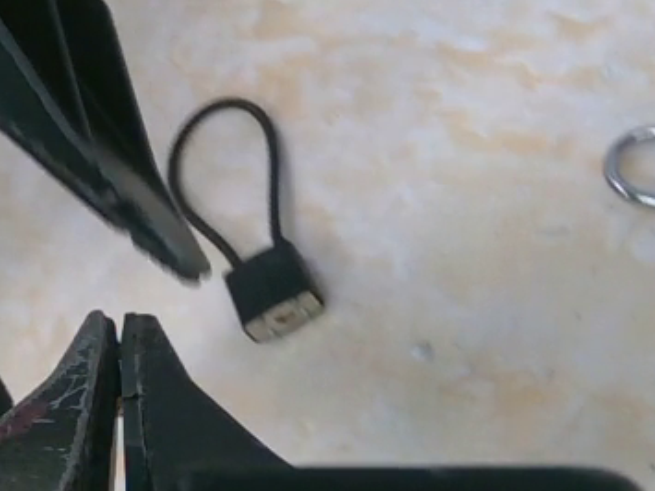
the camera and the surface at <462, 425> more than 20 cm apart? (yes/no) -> Yes.
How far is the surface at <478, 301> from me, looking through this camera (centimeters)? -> Approx. 31.5 cm.
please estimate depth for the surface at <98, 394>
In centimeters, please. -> Approx. 9.9 cm.
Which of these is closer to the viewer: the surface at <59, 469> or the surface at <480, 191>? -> The surface at <59, 469>.
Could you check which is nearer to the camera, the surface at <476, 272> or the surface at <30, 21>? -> The surface at <30, 21>.
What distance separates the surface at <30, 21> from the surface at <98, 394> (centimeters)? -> Approx. 9.7 cm.
